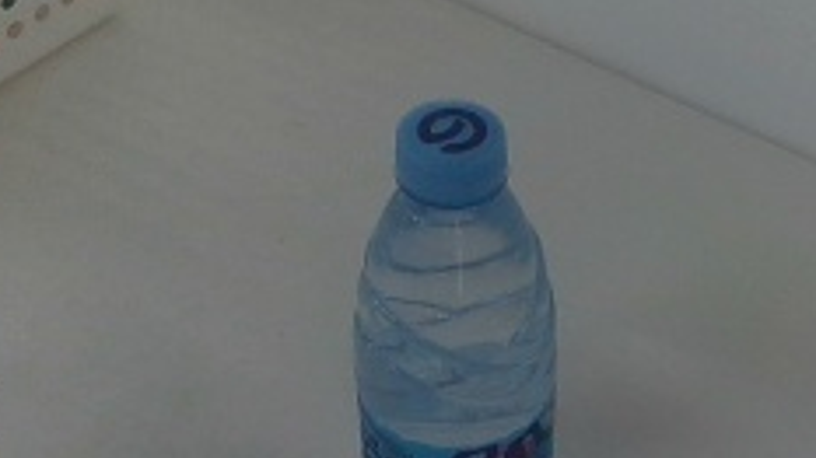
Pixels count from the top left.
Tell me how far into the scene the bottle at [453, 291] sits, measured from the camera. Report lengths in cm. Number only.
46
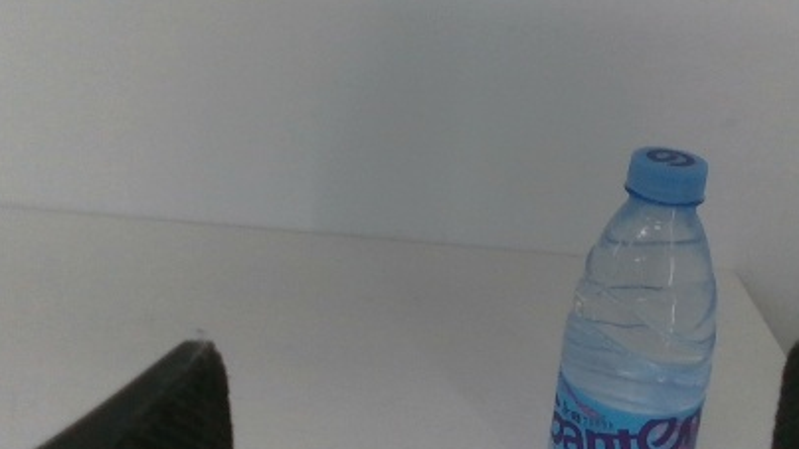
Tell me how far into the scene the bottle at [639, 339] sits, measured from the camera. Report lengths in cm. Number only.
38
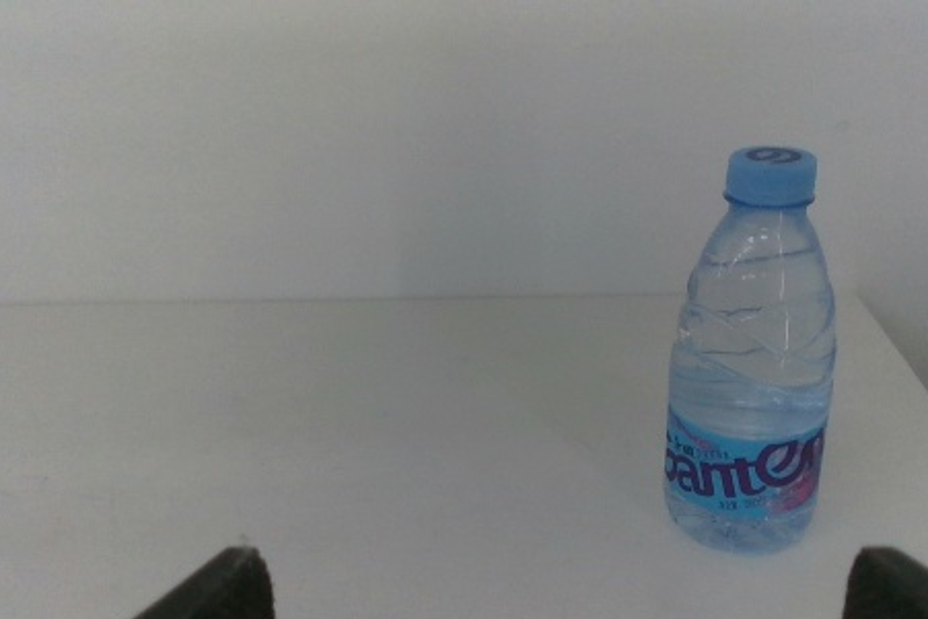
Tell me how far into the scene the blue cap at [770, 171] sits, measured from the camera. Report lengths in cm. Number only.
34
